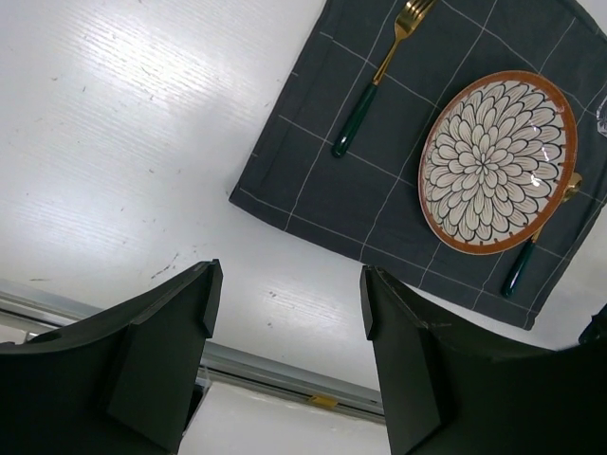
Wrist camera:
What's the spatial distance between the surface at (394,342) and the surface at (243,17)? ~342 mm
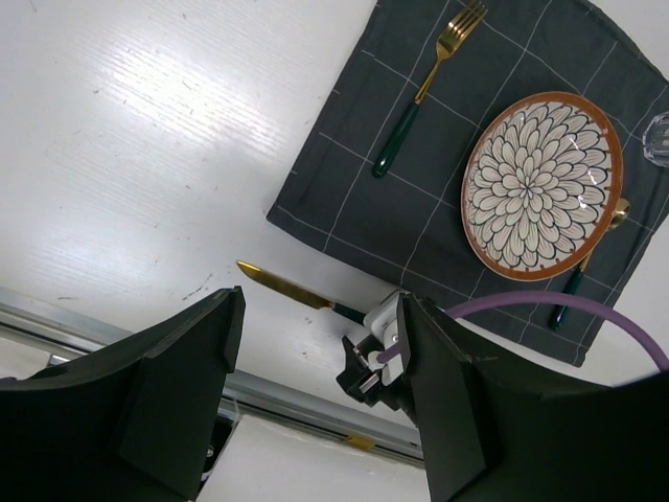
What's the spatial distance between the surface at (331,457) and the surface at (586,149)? ~476 mm
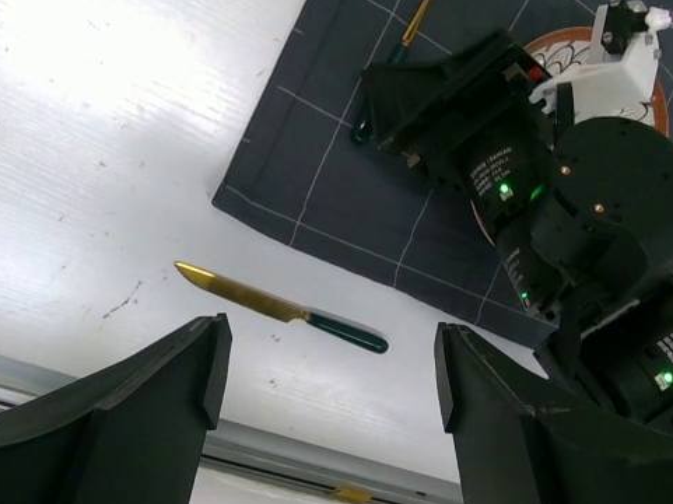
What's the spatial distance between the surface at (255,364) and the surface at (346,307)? ~91 mm
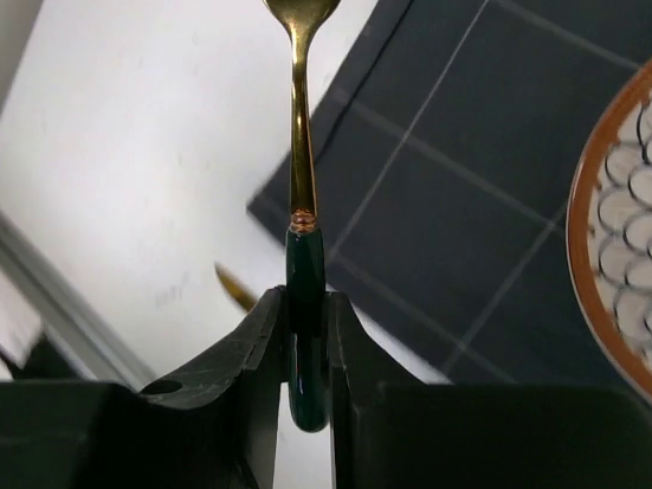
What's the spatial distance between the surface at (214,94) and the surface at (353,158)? ~124 mm
